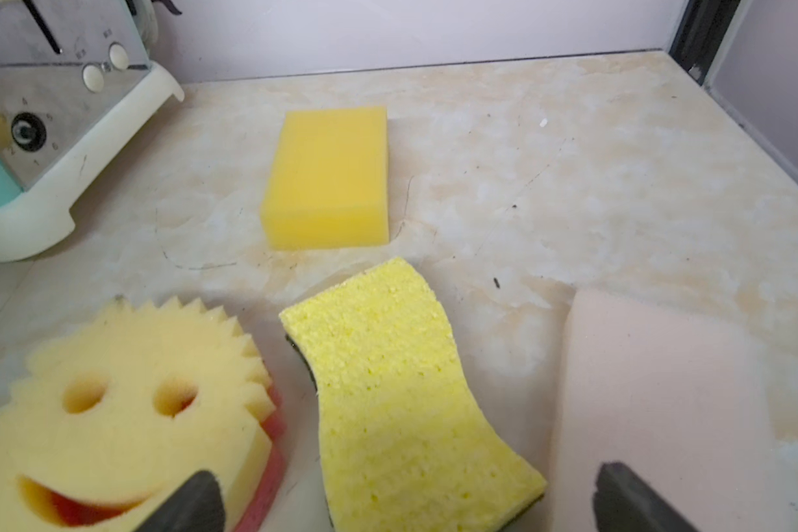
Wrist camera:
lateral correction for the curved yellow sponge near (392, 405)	0.8 cm left
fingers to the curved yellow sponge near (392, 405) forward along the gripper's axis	6.4 cm
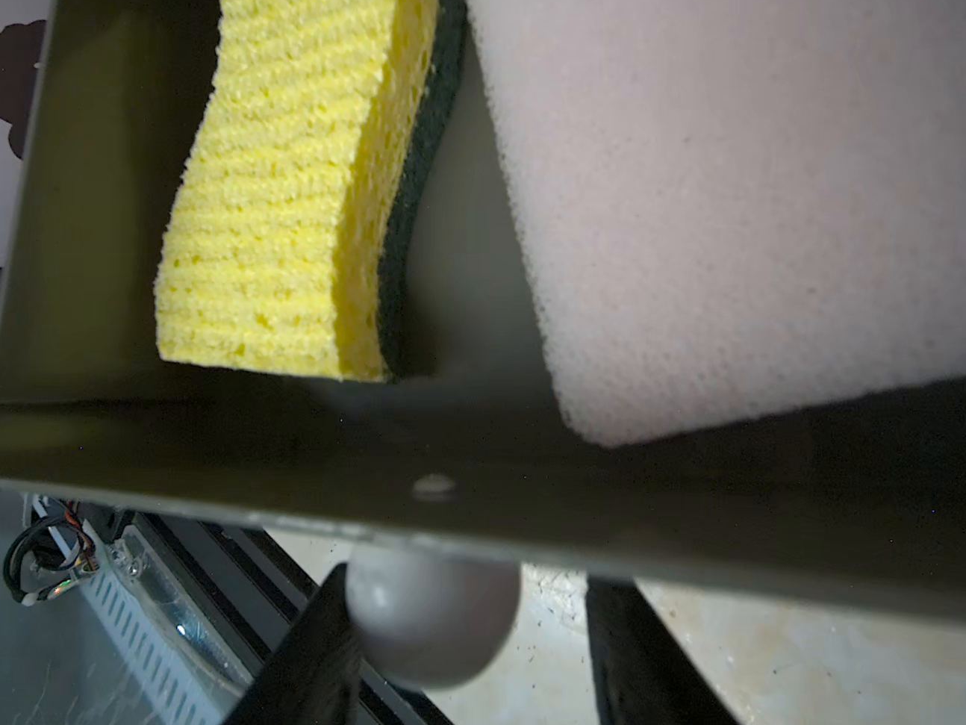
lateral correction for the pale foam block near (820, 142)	5.3 cm right
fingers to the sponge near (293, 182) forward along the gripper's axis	5.3 cm
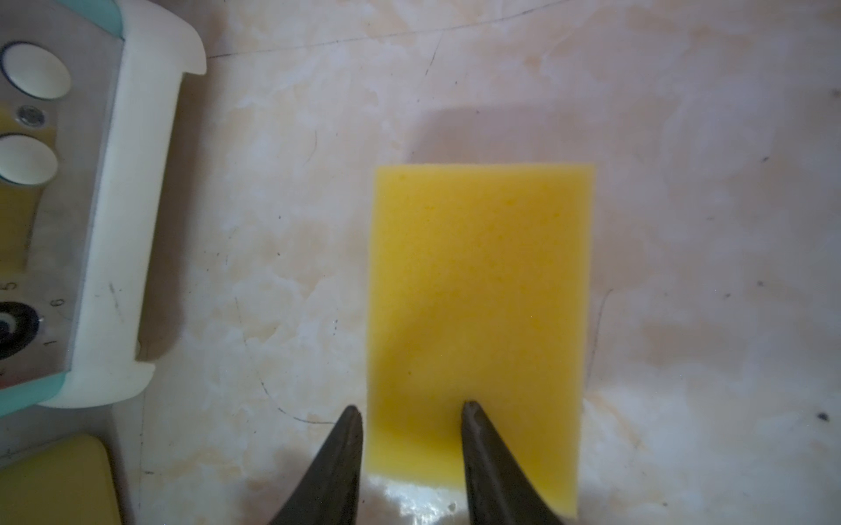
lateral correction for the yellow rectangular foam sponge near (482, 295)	2.4 cm right
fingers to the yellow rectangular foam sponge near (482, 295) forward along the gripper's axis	2.7 cm
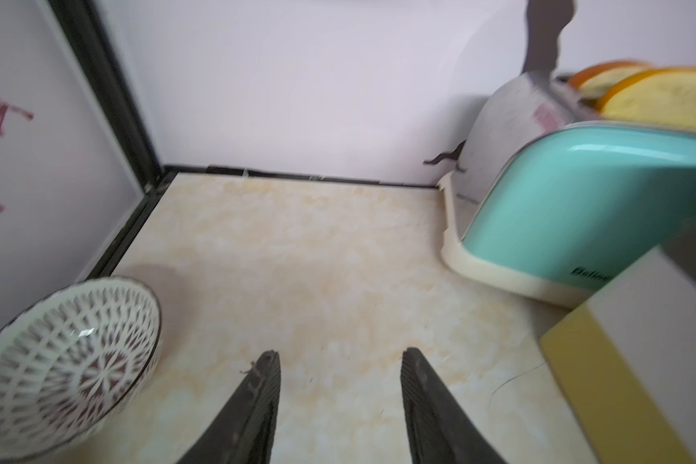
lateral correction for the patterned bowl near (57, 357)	22.6 cm left
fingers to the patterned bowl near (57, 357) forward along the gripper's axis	8.3 cm
